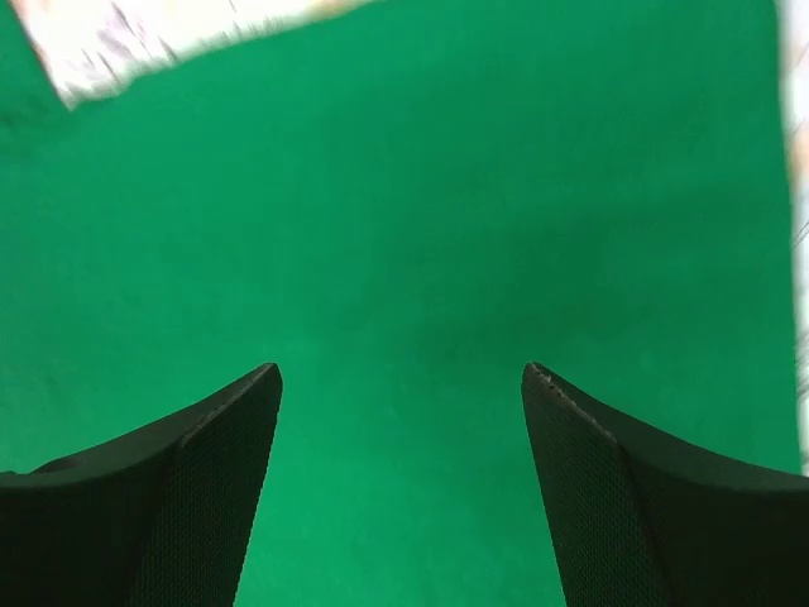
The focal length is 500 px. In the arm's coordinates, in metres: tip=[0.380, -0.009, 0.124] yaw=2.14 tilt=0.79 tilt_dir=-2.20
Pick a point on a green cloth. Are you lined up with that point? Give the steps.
Green cloth: pixel (402, 201)
Where the gripper would land if lowered vertically: (478, 317)
Gap right in the image ~ -0.041 m
Gap up in the image ~ 0.058 m
Image right, in the arm's axes = (cos(yaw), sin(yaw)) = (cos(2.14), sin(2.14)) = (-0.539, 0.842)
Image up, in the arm's axes = (-sin(yaw), cos(yaw)) = (-0.842, -0.539)
Move = gap right * image right + gap up * image up = -0.041 * (-0.539, 0.842) + 0.058 * (-0.842, -0.539) = (-0.027, -0.066) m
Goal = tip + move = (0.380, -0.009) + (-0.027, -0.066) = (0.353, -0.075) m
Distance to move = sqrt((-0.027)**2 + (-0.066)**2) = 0.071 m
Lined up (within 0.02 m)? 0.071 >= 0.02, so no
